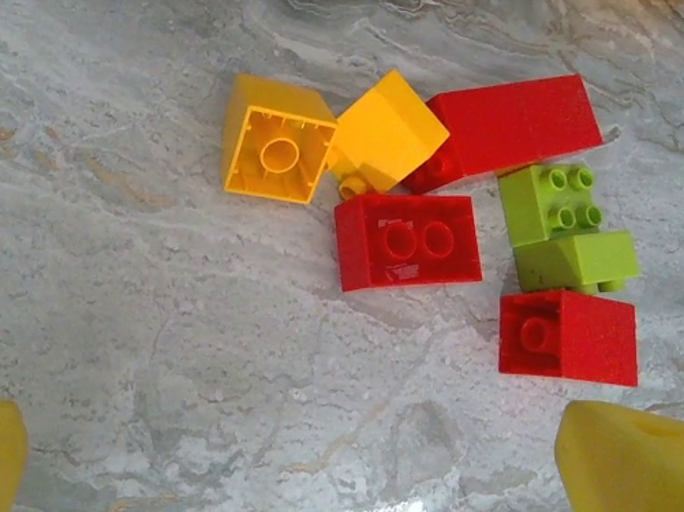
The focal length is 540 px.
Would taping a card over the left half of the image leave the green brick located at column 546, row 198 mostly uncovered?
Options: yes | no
yes
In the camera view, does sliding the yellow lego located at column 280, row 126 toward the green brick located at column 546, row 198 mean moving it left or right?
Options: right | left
right
